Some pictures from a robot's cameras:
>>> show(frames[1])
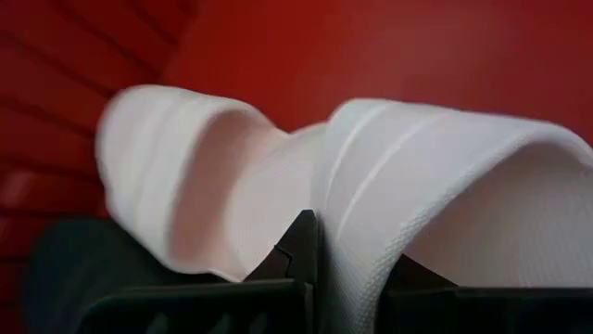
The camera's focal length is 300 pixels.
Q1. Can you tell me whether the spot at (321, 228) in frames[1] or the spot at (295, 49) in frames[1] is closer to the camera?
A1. The spot at (321, 228) in frames[1] is closest.

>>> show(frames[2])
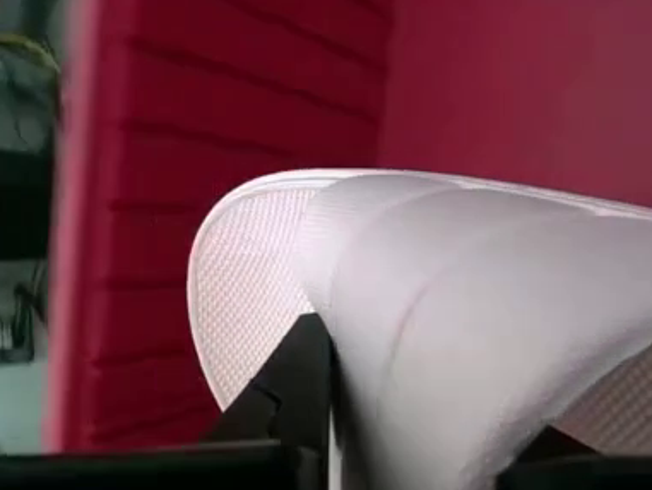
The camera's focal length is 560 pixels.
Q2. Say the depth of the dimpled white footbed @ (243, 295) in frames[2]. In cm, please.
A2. Depth: 13.2 centimetres.

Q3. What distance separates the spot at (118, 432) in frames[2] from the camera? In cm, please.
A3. 22.9 centimetres or so.

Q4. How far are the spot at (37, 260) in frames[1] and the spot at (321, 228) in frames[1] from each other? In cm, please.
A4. 20.8 centimetres or so.

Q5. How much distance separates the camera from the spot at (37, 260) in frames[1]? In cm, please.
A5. It's roughly 19.3 centimetres from the lens.

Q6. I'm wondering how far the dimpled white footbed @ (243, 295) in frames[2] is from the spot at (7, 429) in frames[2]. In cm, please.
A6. Around 287.6 centimetres, point to point.

